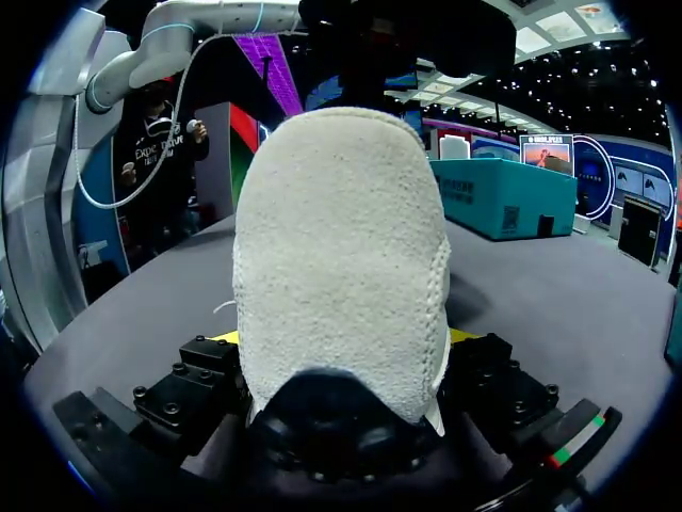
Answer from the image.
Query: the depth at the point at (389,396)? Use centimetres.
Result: I'd say 4.8 centimetres.
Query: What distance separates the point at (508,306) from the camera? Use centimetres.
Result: 16.3 centimetres.
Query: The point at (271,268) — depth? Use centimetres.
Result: Looks like 5.3 centimetres.
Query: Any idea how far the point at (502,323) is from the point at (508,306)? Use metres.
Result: Roughly 0.031 metres in a straight line.
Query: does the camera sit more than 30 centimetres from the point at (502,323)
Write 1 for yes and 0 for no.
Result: 0
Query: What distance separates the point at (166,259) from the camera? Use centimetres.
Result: The point at (166,259) sits about 29.8 centimetres away.
